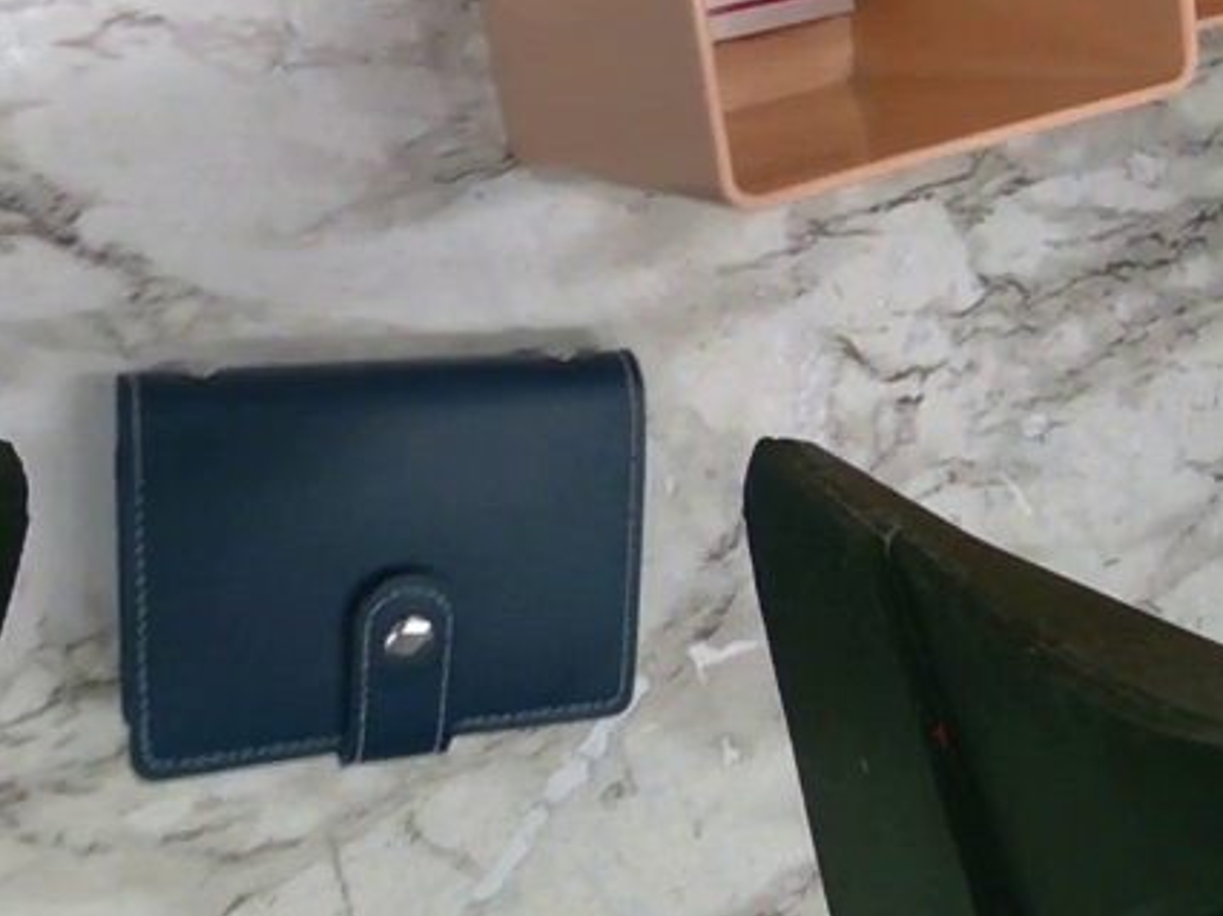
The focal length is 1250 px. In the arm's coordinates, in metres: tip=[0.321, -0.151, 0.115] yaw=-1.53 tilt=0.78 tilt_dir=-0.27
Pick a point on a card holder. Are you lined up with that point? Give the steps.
Card holder: at (377, 509)
Going straight down, the gripper lands at: (253, 336)
Gap right in the picture ≈ 0.020 m
Gap up in the picture ≈ -0.032 m
Picture right, in the arm's axes = (cos(yaw), sin(yaw)) = (cos(-1.53), sin(-1.53)) = (0.041, -0.999)
Picture up, in the arm's axes = (-sin(yaw), cos(yaw)) = (0.999, 0.041)
Move = gap right · picture right + gap up · picture up = 0.020 · (0.041, -0.999) + (-0.032) · (0.999, 0.041) = (-0.031, -0.021) m
Goal = tip + move = (0.321, -0.151) + (-0.031, -0.021) = (0.290, -0.172) m
Distance to move = √((-0.031)² + (-0.021)²) = 0.037 m
Lined up (within 0.02 m)? 0.037 ≥ 0.02, so no
